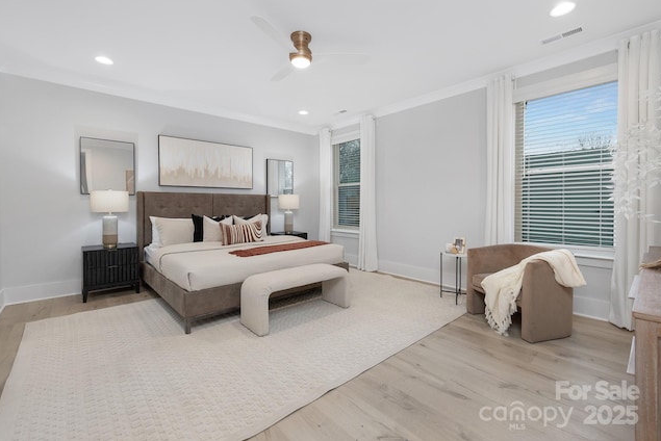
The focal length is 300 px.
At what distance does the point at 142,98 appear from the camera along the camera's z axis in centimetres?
428

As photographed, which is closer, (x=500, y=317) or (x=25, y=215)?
(x=500, y=317)

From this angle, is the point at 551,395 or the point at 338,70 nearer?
the point at 551,395

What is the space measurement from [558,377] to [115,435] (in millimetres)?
2758

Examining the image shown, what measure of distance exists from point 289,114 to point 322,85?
1495 millimetres

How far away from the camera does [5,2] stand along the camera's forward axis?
7.75 ft

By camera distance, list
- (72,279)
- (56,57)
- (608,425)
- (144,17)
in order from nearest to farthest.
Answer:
1. (608,425)
2. (144,17)
3. (56,57)
4. (72,279)

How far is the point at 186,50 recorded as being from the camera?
3.12m

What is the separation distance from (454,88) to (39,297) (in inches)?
237

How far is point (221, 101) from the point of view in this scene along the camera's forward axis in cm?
470

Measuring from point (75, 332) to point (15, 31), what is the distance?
2866 millimetres

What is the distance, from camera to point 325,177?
613 centimetres

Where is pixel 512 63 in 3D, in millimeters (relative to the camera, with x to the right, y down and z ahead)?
(2136, -1838, 3487)

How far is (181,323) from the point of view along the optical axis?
118 inches

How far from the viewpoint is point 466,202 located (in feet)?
13.5

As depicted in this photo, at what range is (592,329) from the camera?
2.87 meters

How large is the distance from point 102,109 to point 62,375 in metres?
3.45

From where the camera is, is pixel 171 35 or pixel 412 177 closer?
pixel 171 35

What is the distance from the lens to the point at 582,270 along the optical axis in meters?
3.23

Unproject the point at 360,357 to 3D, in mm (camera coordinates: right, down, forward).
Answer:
(238, 1080, 2348)

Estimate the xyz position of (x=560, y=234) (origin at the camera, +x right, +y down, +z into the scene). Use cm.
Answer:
(266, 16, 344)

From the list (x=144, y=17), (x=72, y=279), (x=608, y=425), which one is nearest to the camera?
(x=608, y=425)

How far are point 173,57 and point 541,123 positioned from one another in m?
4.29
